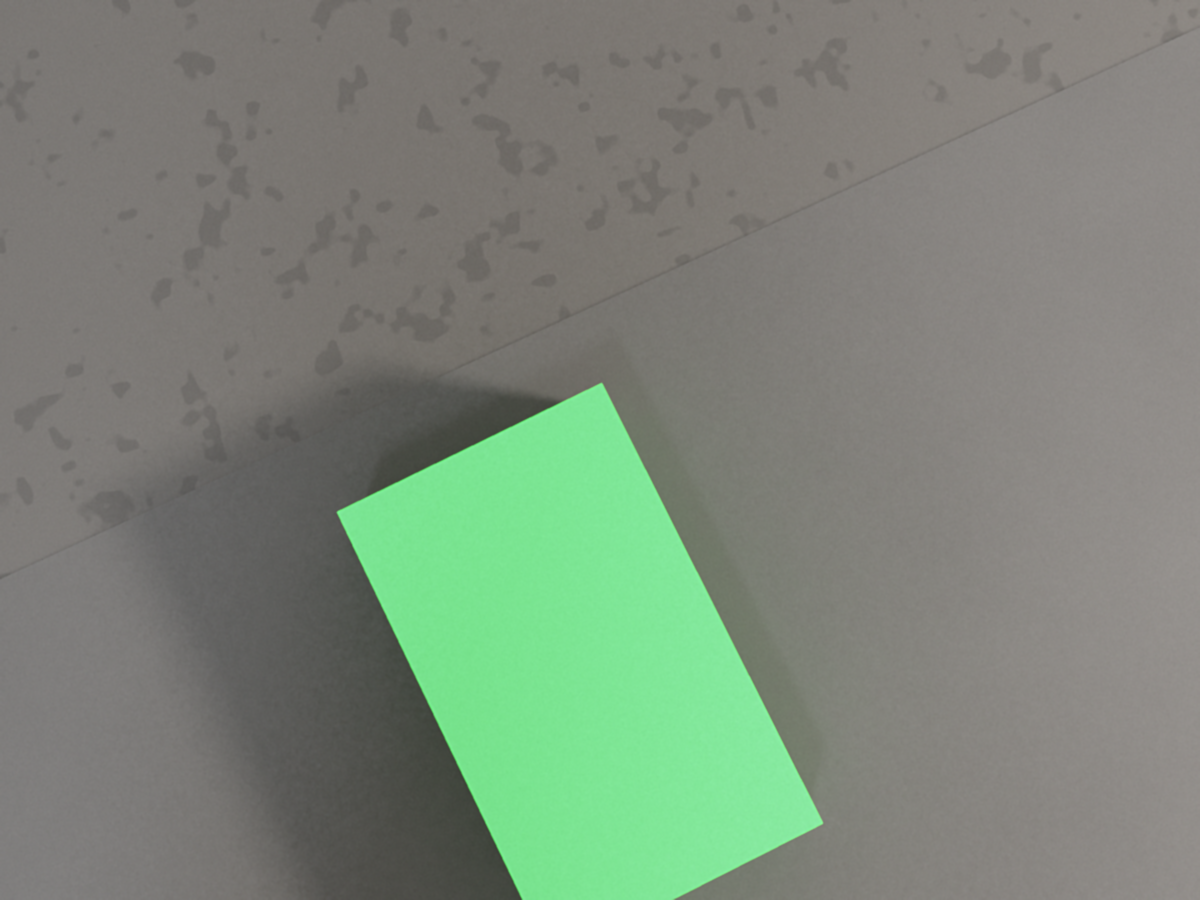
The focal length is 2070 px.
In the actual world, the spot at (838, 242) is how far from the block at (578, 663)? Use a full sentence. distance from the spot at (838, 242) to the block at (578, 663) is roughly 7.9 centimetres
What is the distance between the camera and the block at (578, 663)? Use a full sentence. In camera coordinates, the block at (578, 663) has a depth of 28.6 centimetres.
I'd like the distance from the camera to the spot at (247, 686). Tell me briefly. The depth at the spot at (247, 686) is 30.7 centimetres.
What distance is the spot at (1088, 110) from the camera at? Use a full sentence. The camera is separated from the spot at (1088, 110) by 32.0 centimetres.
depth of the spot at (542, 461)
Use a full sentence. The z-distance from the camera to the spot at (542, 461) is 29.1 centimetres.
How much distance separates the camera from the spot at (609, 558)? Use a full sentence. Relative to the camera, the spot at (609, 558) sits at a depth of 28.9 centimetres.
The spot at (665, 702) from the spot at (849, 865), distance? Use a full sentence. The vector from the spot at (665, 702) to the spot at (849, 865) has a length of 4.2 centimetres.
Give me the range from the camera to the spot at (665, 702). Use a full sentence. Relative to the camera, the spot at (665, 702) sits at a depth of 28.6 centimetres.
